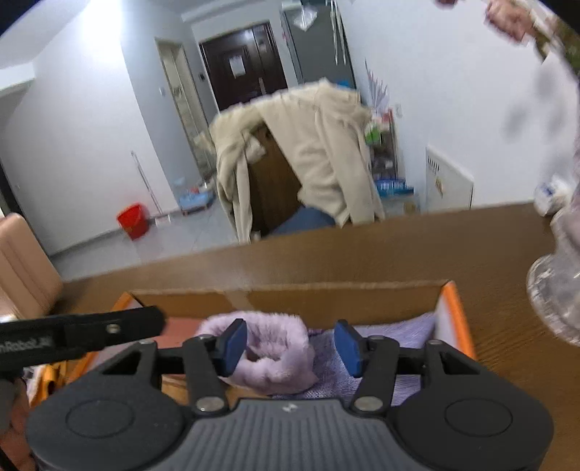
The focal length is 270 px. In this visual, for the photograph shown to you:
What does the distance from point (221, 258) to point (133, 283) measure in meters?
0.180

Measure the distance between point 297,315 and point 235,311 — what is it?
62 mm

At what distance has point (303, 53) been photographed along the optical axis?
2016 mm

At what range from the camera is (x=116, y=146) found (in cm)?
209.0

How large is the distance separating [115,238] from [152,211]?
67.7cm

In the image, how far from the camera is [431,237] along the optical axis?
1.097 feet

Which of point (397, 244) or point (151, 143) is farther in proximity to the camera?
point (151, 143)

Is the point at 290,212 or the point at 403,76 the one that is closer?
the point at 290,212

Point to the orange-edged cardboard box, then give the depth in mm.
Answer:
[455, 307], 166 mm

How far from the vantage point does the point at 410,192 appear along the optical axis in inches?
55.33

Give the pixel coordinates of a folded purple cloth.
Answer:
[394, 333]

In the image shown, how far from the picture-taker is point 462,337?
0.146 meters

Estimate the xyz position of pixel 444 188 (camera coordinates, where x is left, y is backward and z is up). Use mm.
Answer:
(-648, -979, 311)

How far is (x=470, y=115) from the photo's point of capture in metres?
0.626

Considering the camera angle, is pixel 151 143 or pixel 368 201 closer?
pixel 368 201

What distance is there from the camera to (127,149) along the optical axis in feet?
6.990

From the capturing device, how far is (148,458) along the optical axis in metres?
0.035

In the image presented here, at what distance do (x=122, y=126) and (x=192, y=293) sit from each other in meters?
2.661

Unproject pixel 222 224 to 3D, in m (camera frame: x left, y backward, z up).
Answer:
(0.586, -2.237, 0.316)
